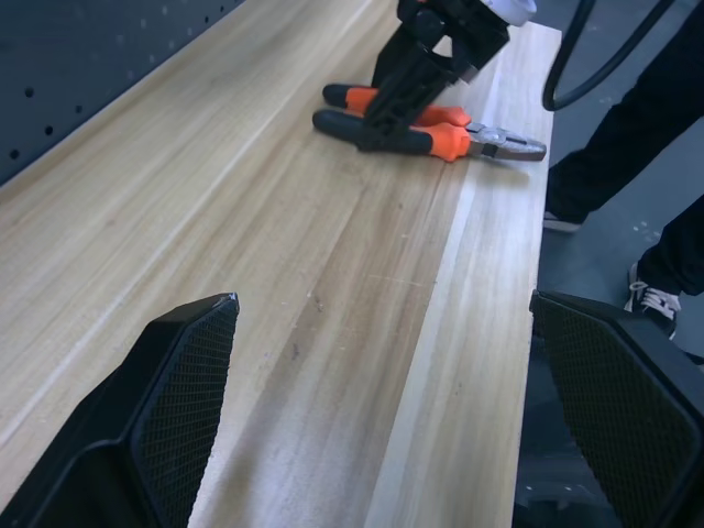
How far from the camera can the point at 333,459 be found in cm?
17.2

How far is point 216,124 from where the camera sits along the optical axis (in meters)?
0.281

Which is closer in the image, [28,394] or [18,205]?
[28,394]

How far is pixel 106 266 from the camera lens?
0.690 ft

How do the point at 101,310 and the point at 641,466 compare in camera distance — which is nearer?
the point at 641,466

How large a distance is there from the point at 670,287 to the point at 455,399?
3.668 ft

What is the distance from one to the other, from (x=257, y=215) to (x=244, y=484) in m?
0.136

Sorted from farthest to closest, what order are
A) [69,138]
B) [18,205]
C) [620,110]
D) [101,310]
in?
[620,110], [69,138], [18,205], [101,310]

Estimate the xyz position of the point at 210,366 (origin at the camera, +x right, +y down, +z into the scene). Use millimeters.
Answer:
(-27, 20, 84)

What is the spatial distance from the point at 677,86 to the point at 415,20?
869mm

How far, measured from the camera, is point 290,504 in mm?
161

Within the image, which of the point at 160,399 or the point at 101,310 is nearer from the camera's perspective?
the point at 160,399

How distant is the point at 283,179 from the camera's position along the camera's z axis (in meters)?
0.259

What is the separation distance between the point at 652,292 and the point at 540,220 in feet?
3.297

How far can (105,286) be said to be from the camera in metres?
0.205

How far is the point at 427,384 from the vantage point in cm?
19.6

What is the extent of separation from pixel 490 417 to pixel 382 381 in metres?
0.050

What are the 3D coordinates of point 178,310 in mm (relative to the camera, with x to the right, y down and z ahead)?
(-35, 9, 88)

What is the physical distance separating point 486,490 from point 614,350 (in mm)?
127

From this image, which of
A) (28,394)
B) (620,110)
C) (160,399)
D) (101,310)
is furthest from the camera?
(620,110)

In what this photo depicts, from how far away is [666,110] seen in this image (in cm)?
85.9

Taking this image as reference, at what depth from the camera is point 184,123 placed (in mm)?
277

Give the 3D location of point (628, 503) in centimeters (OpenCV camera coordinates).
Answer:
(4.4, 3.8, 6.8)
